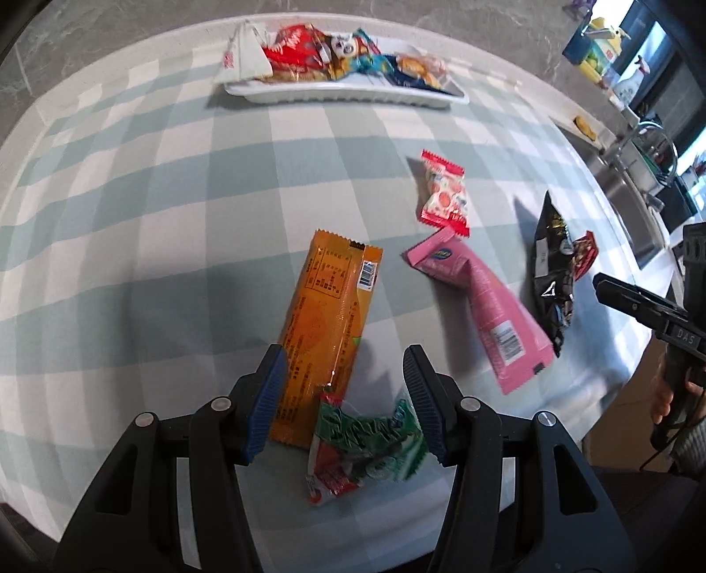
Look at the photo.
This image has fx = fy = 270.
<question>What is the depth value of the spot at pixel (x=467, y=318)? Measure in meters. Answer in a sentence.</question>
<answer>The spot at pixel (x=467, y=318) appears at a camera distance of 0.177 m.</answer>
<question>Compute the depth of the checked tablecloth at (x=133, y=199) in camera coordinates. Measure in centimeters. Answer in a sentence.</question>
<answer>In this image, the depth of the checked tablecloth at (x=133, y=199) is roughly 16.2 cm.</answer>
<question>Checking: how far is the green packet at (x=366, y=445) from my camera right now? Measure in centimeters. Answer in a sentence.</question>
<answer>The distance between the lens and the green packet at (x=366, y=445) is 11.4 cm.</answer>
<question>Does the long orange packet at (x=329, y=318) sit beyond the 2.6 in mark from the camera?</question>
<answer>Yes.</answer>
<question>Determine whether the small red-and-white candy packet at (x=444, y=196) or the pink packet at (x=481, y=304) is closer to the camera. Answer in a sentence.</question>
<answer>Out of the small red-and-white candy packet at (x=444, y=196) and the pink packet at (x=481, y=304), closest to the camera is the pink packet.</answer>
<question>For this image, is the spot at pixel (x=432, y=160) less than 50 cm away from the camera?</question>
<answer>Yes.</answer>
